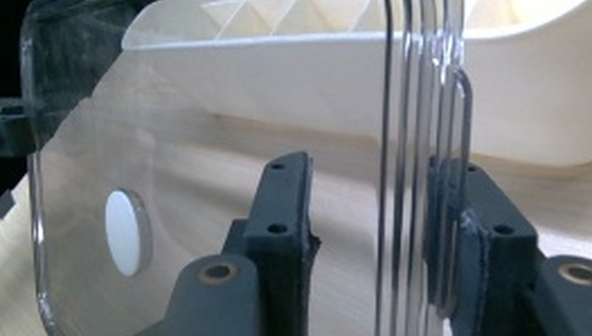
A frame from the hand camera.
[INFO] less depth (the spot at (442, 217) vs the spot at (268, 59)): The spot at (442, 217).
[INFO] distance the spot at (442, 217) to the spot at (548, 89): 78 mm.
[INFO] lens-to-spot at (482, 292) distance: 73 mm.
